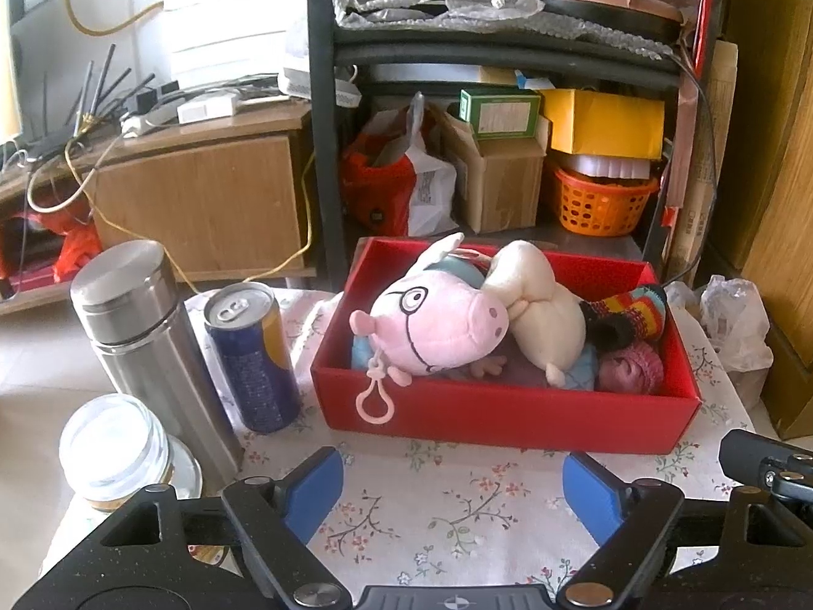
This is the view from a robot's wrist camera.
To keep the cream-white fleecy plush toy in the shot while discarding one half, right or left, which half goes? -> left
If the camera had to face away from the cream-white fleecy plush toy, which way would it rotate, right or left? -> left
